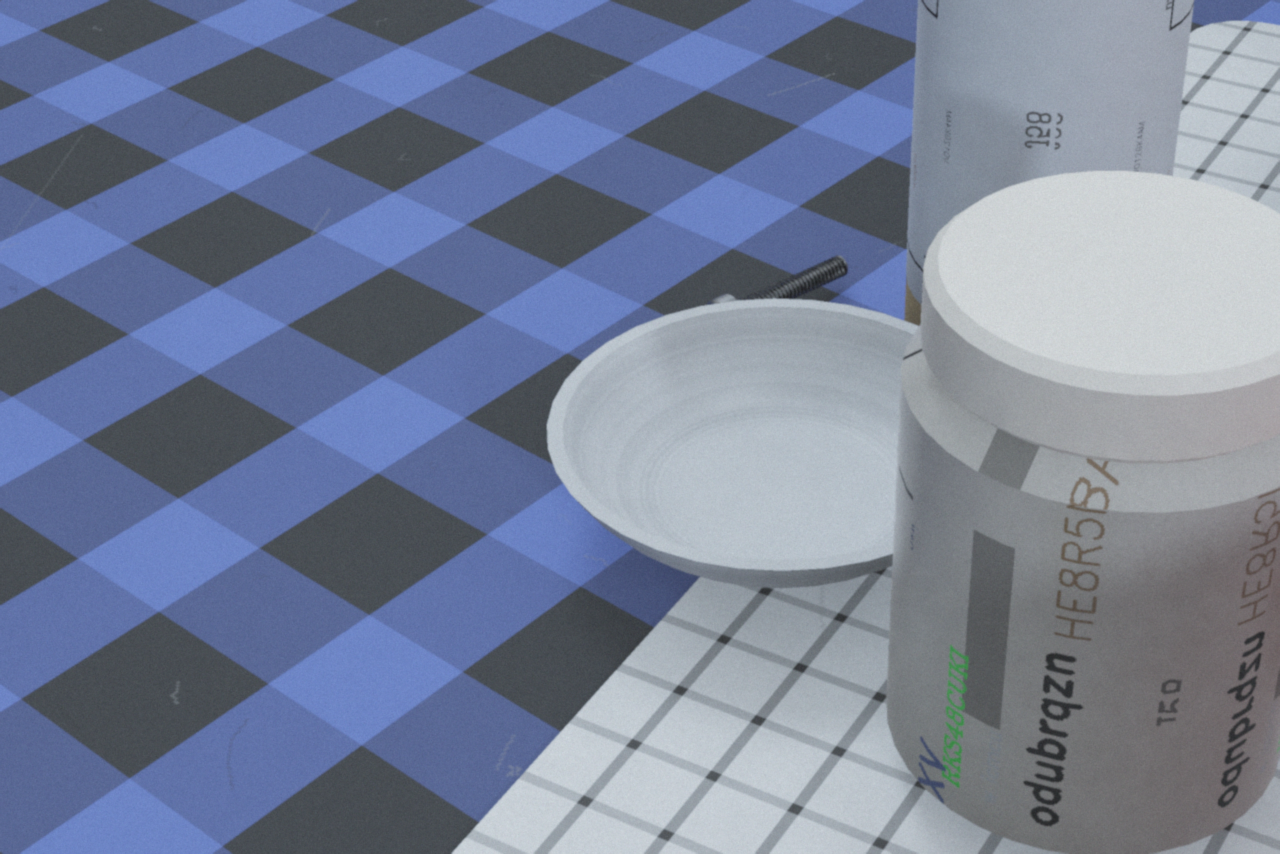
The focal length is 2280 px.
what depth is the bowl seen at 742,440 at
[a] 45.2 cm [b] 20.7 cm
[a]

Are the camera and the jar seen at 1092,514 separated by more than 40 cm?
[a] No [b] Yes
[a]

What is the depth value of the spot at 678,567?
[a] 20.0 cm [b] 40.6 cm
[b]

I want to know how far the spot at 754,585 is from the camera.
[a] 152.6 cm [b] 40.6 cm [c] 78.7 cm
[b]

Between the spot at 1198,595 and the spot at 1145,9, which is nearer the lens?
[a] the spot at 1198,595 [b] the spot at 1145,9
[a]

